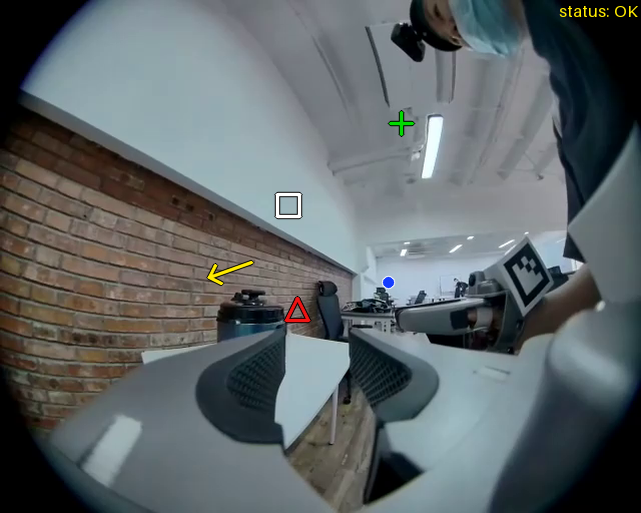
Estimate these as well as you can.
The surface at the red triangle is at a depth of 1.3 metres.
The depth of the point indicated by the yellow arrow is 0.6 metres.
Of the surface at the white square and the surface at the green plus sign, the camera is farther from the surface at the green plus sign.
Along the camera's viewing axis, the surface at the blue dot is 5.5 metres out.
